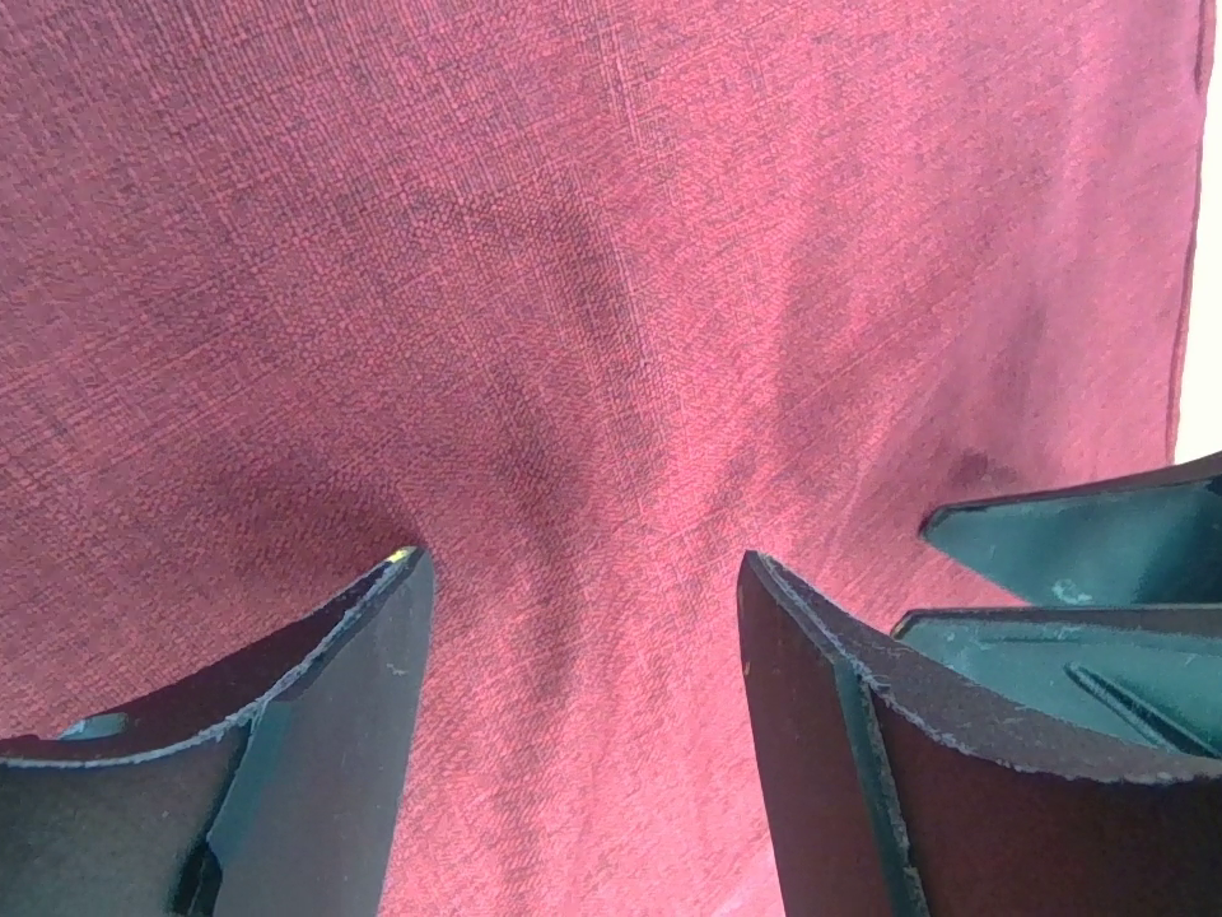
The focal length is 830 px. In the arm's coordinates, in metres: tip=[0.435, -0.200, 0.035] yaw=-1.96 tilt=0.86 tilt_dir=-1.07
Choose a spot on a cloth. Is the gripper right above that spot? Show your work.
Cloth: pixel (591, 291)
Where the gripper would land: (526, 541)
Offset right in the picture ≈ 0.014 m
Offset up in the picture ≈ 0.049 m
Picture right, in the arm's axes = (cos(yaw), sin(yaw)) = (cos(-1.96), sin(-1.96)) = (-0.379, -0.925)
Picture up, in the arm's axes = (-sin(yaw), cos(yaw)) = (0.925, -0.379)
Move = offset right × picture right + offset up × picture up = 0.014 × (-0.379, -0.925) + 0.049 × (0.925, -0.379) = (0.040, -0.032) m
New position = tip + move = (0.435, -0.200) + (0.040, -0.032) = (0.475, -0.232) m
Distance to move = √(0.040² + (-0.032)²) = 0.051 m
Lined up (within 0.02 m)? 0.051 ≥ 0.02, so no
